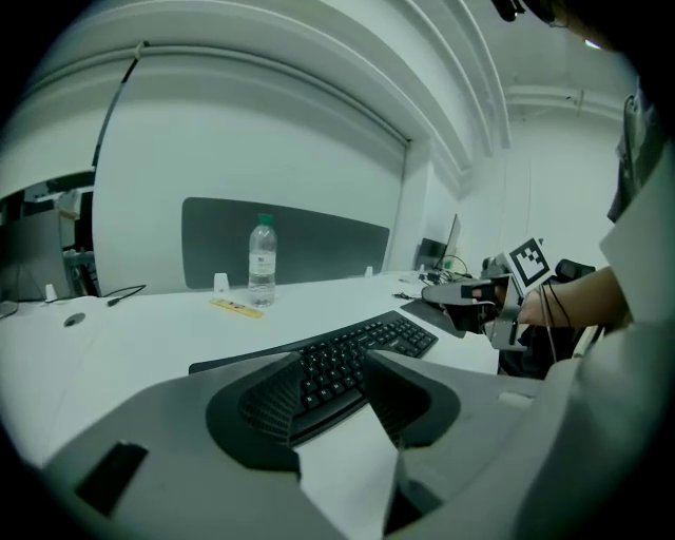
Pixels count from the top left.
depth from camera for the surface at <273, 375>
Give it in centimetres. 7.4
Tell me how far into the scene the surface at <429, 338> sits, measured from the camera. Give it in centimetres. 30.8
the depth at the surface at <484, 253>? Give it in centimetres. 134.8
